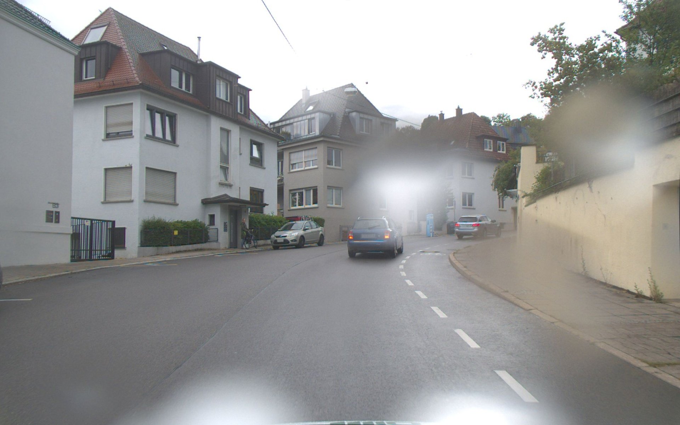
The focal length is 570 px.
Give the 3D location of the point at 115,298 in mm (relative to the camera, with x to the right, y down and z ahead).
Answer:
(-4370, 1614, 10881)

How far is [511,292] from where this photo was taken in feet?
35.7

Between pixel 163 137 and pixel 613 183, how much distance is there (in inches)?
930

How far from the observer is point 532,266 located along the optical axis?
14803 millimetres

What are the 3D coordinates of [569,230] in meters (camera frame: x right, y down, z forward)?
(5.56, 0.50, 14.19)

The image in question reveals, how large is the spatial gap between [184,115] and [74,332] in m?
24.9

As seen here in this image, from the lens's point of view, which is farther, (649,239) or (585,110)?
(585,110)

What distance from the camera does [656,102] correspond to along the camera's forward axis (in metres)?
10.6

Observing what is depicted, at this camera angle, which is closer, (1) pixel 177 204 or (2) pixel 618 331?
(2) pixel 618 331

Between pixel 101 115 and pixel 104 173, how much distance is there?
2.85 metres

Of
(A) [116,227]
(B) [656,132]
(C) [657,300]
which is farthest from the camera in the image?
(A) [116,227]

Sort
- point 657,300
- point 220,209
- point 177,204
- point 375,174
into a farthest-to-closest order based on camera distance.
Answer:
point 375,174 > point 220,209 > point 177,204 > point 657,300

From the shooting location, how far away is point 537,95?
15.1m

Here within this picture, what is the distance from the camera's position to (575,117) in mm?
13581

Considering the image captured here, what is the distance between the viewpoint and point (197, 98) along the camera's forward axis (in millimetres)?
33136

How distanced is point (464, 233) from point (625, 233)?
2407 centimetres

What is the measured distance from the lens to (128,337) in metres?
7.15

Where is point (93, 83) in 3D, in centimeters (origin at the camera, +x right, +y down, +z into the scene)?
(-1308, -624, 2970)

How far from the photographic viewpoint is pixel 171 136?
30712 millimetres

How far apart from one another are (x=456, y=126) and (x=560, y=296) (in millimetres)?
56380

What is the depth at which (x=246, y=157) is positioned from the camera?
36631 mm

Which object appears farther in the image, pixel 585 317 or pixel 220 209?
pixel 220 209

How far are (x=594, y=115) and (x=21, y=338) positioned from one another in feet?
39.3
